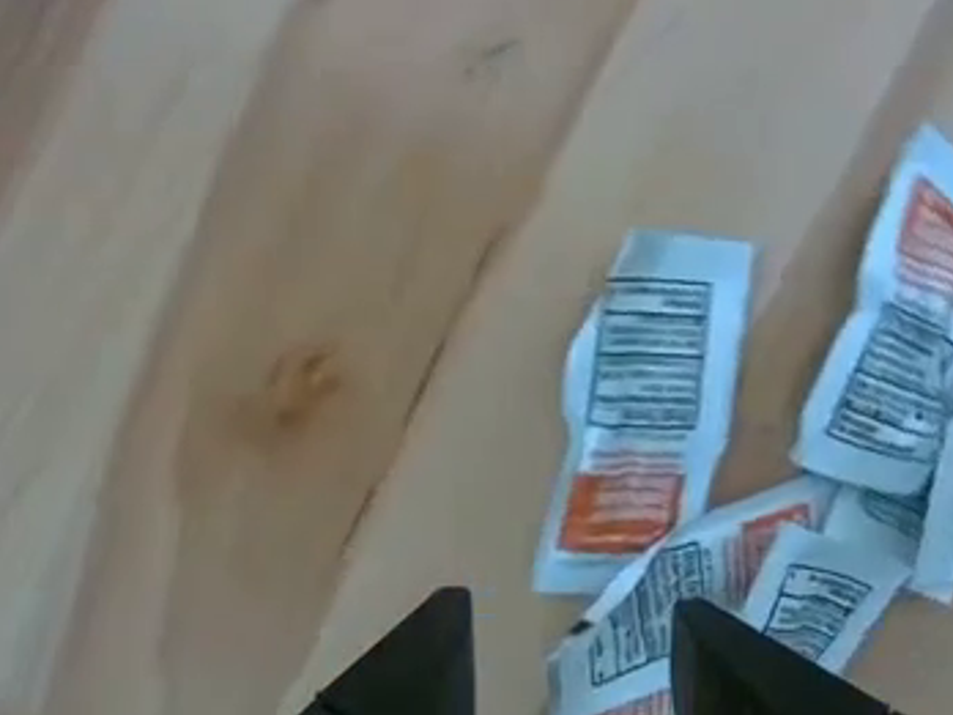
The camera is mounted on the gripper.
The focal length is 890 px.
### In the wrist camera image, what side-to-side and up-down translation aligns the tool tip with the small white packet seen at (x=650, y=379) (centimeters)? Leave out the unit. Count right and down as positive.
1.4, -2.0

